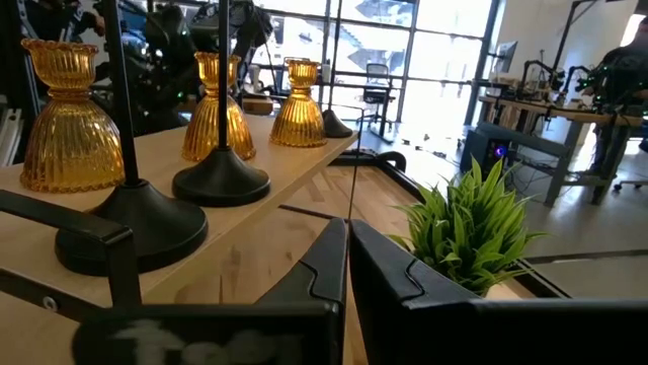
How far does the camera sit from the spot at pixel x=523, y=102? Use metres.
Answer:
The spot at pixel x=523, y=102 sits about 3.272 metres away.
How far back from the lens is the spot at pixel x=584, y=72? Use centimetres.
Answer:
Close to 323.6 centimetres.
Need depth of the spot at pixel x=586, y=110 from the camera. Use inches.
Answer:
Depth: 115.3 inches.
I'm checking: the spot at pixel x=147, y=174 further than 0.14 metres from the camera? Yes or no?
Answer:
Yes.
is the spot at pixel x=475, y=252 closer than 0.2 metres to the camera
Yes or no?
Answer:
No.
